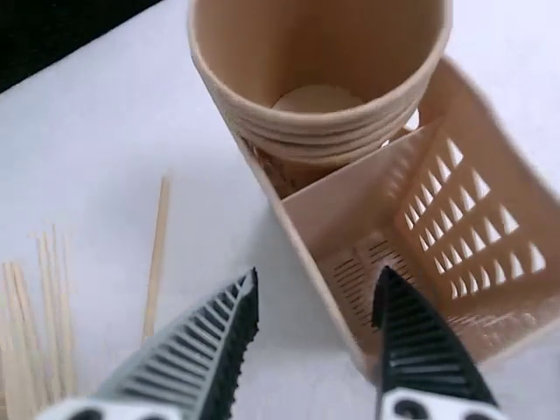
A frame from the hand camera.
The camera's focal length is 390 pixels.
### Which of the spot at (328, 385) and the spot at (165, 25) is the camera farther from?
spot at (165, 25)

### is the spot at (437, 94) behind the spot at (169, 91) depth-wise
No.

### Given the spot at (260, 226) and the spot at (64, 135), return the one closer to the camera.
spot at (260, 226)

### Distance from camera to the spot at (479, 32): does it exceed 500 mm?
No.

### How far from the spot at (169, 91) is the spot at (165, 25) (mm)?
75

